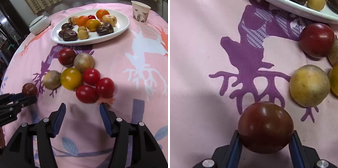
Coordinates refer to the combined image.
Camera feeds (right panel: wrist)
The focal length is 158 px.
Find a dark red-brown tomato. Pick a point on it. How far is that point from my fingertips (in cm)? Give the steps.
Where the fingertips would meet: at (264, 135), depth ≈ 13.1 cm
Dark red-brown tomato: at (265, 127), depth ≈ 9.7 cm
Forward = object depth − fingertip depth = 9.7 − 13.1 = -3.4 cm
Right of the fingertips ≈ 0.1 cm
Down from the fingertips ≈ -1.4 cm
Total distance = √(forward² + right² + down²) = √((-3.4)² + 0.1² + (-1.4)²) = 3.7 cm
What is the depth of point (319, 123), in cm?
15.5
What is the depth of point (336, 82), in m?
0.151
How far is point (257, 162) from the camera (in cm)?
13.0
